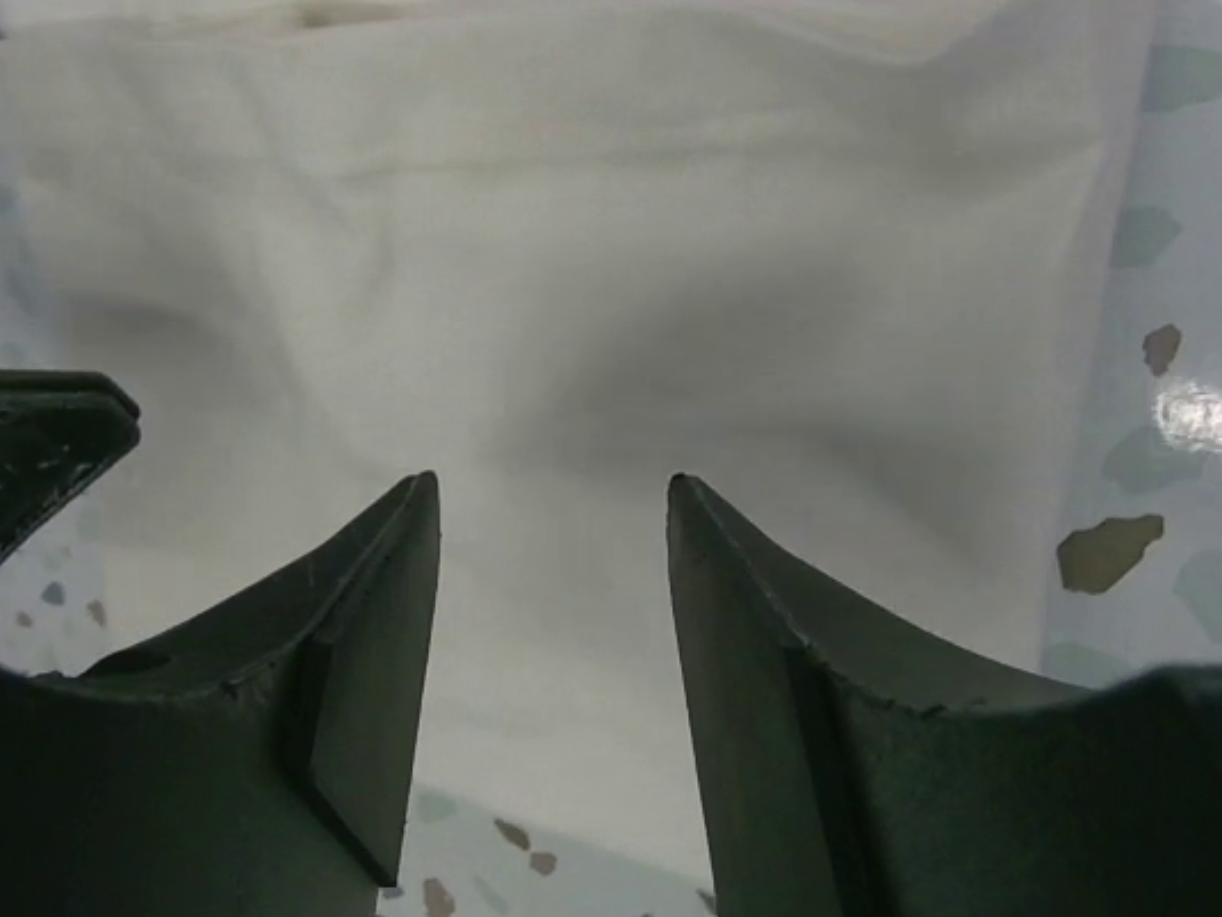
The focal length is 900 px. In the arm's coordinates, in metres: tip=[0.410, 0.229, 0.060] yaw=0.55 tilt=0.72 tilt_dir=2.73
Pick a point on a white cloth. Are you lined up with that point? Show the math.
White cloth: at (664, 165)
Going straight down, the gripper lands at: (652, 415)
Offset right in the picture: about 0.002 m
Offset up in the picture: about 0.051 m
Picture right, in the arm's axes = (cos(yaw), sin(yaw)) = (cos(0.55), sin(0.55)) = (0.853, 0.523)
Picture up, in the arm's axes = (-sin(yaw), cos(yaw)) = (-0.523, 0.853)
Move = offset right * picture right + offset up * picture up = 0.002 * (0.853, 0.523) + 0.051 * (-0.523, 0.853) = (-0.025, 0.045) m
Goal = tip + move = (0.410, 0.229) + (-0.025, 0.045) = (0.385, 0.274) m
Distance to move = sqrt((-0.025)^2 + 0.045^2) = 0.051 m
Lined up (within 0.02 m)? 0.051 >= 0.02, so no
